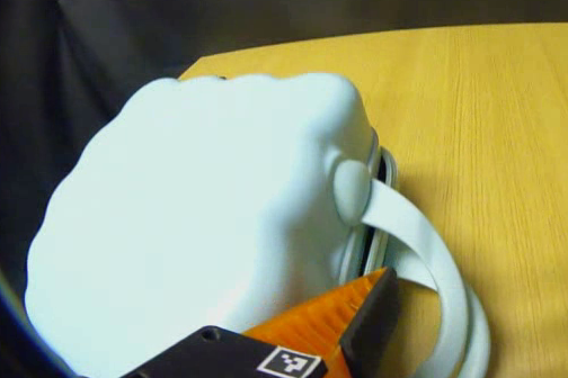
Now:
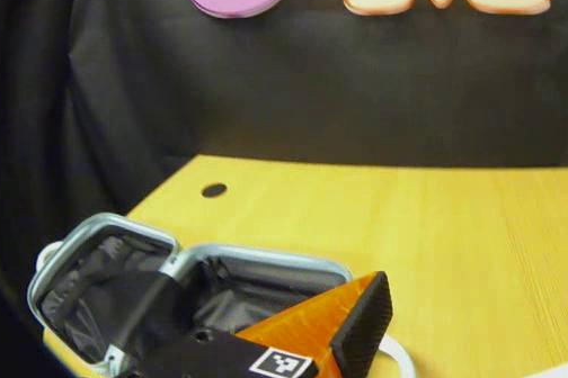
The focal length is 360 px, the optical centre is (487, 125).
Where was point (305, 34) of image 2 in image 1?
out of view
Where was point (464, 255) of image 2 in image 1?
[510, 119]
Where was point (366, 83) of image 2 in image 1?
out of view
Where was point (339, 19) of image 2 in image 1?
out of view
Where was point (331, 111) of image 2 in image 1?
out of view
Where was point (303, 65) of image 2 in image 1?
out of view
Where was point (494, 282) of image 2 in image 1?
[550, 151]
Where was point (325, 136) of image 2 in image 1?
[335, 8]
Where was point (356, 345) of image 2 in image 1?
on the gripper
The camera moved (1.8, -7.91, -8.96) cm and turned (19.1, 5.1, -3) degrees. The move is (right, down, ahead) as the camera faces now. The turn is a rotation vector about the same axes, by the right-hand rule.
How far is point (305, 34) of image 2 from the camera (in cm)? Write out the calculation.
In image 1: out of view, so can't triangulate
Estimated depth ≈ 56.7 cm
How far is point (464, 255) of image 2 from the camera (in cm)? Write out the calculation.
In image 1: (510, 119)
Lens distortion: too large to triangulate
Estimated depth ≈ 45.1 cm
